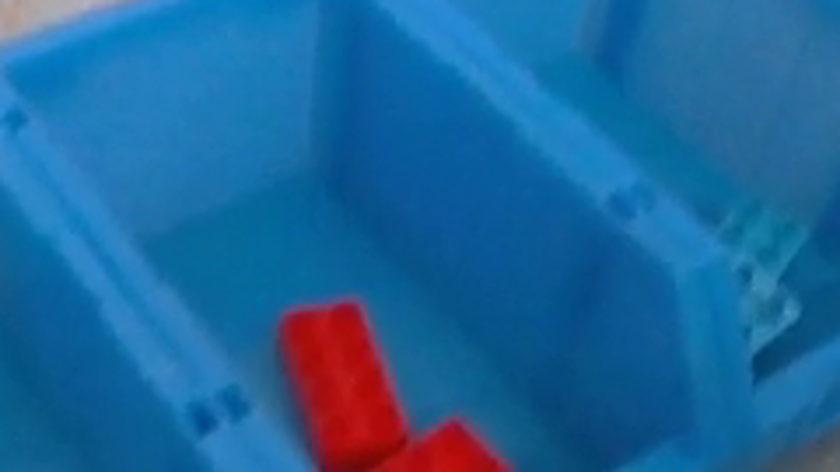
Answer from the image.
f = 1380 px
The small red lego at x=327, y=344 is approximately 3 centimetres in width.
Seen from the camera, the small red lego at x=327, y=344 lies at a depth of 50 centimetres.
